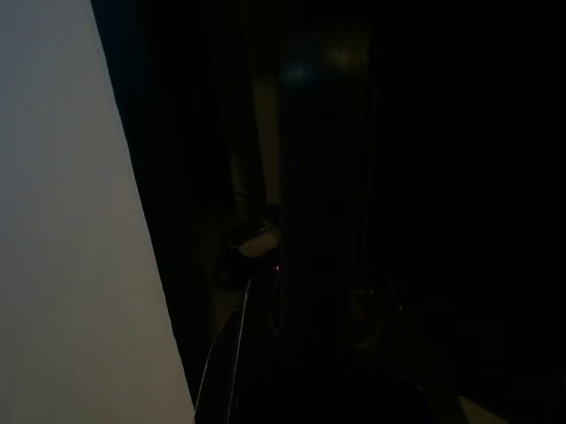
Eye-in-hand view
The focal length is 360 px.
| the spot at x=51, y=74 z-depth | 286 mm |
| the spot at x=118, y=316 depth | 348 mm |
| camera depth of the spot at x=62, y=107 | 296 mm |
